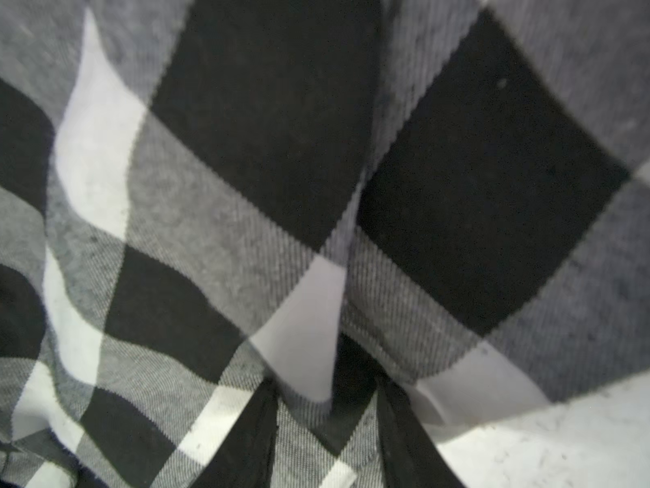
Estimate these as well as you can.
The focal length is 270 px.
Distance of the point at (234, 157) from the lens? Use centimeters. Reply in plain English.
From where the picture was taken, the point at (234, 157) is about 6.1 centimeters away.
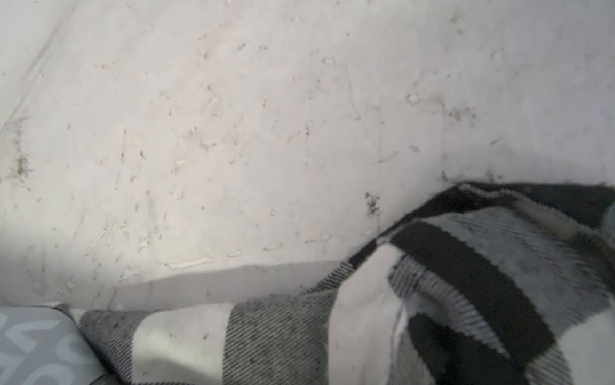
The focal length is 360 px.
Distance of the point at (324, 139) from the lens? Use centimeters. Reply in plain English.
From where the picture was taken, the point at (324, 139) is about 12.1 centimeters away.
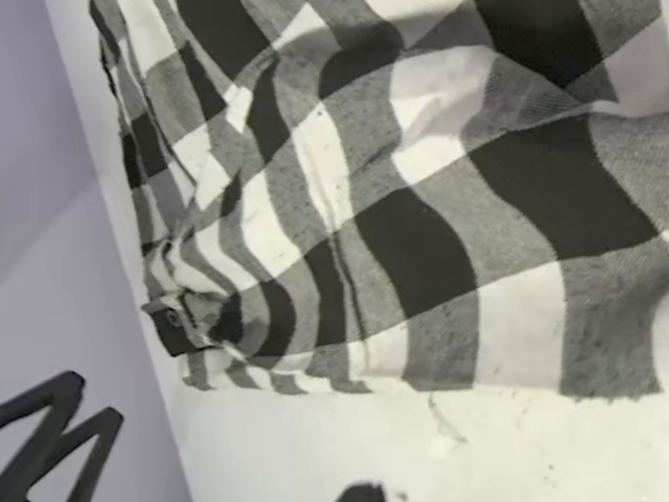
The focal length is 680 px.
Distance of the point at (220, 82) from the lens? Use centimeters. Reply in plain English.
From where the picture was taken, the point at (220, 82) is about 34.4 centimeters away.
